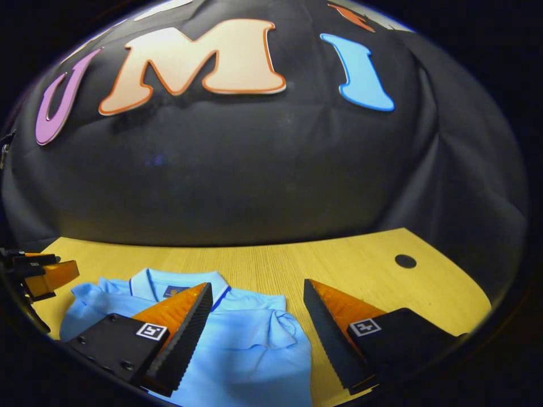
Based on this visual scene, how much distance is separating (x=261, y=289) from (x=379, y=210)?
37.7 centimetres

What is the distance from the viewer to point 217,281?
244mm

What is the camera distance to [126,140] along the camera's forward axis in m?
0.220

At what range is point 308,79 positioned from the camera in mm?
256

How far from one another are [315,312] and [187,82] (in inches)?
14.70

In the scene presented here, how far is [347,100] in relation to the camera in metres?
0.284

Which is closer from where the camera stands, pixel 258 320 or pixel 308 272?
pixel 258 320

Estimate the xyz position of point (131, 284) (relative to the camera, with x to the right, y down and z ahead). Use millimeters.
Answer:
(-226, 149, 198)

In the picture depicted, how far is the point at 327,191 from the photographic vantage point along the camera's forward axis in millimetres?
354

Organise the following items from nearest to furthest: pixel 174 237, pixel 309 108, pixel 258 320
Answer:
pixel 258 320 → pixel 309 108 → pixel 174 237

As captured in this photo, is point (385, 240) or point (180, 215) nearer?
point (180, 215)

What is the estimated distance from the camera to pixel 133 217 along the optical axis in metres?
0.283

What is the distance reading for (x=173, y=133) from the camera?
242 millimetres

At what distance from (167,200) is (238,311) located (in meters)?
0.242

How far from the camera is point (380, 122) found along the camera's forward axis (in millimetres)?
318

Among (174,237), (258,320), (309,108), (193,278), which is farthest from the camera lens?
(174,237)

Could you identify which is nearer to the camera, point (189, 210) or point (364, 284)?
point (364, 284)

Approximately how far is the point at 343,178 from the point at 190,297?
350 millimetres

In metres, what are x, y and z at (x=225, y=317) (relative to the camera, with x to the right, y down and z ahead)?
(-0.055, 0.164, 0.180)

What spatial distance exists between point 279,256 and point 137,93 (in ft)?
1.444

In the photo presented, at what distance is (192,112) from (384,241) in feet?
1.674

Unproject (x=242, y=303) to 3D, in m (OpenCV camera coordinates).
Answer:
(-0.037, 0.156, 0.211)

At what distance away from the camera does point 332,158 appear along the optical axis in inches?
12.85
